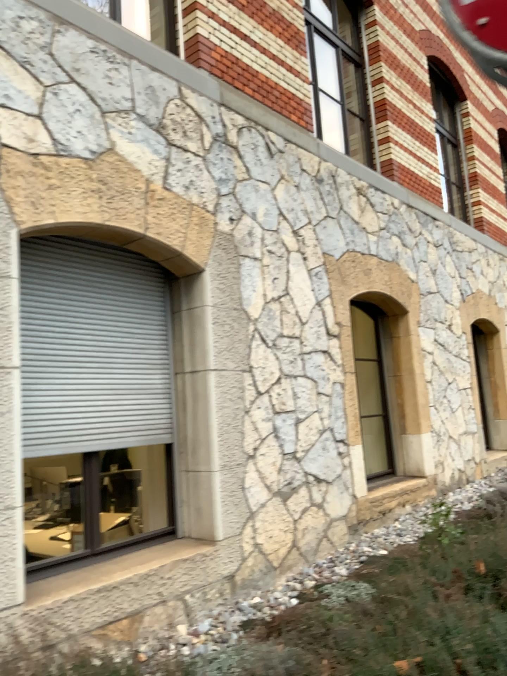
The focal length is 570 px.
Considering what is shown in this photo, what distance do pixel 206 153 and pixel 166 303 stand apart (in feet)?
3.69

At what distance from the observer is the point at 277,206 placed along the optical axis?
469cm

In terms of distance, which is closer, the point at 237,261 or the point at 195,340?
the point at 195,340

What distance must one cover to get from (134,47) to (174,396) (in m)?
2.32

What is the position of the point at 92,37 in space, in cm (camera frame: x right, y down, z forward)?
(-96, -177, 341)

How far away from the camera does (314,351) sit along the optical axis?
15.5ft

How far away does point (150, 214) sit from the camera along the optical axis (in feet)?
11.8

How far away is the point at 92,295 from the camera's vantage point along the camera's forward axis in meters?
3.59

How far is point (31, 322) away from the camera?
3.14 meters

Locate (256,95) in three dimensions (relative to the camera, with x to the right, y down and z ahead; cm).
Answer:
(3, -197, 473)

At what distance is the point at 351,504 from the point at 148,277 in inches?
105

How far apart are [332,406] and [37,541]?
2590 mm

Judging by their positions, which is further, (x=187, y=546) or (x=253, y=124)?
(x=253, y=124)

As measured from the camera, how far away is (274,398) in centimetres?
432

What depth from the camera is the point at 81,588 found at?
2848mm

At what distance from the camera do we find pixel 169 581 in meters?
3.27

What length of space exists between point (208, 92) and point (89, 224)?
1.60 metres

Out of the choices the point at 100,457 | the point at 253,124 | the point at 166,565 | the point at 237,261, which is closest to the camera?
the point at 166,565

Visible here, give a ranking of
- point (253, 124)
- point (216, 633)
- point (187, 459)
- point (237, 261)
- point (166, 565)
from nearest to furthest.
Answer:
1. point (216, 633)
2. point (166, 565)
3. point (187, 459)
4. point (237, 261)
5. point (253, 124)

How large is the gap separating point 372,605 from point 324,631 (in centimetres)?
36

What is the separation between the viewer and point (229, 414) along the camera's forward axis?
152 inches

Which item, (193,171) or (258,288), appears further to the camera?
(258,288)

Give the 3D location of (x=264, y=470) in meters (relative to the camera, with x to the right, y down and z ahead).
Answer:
(0.08, 1.00, 4.08)
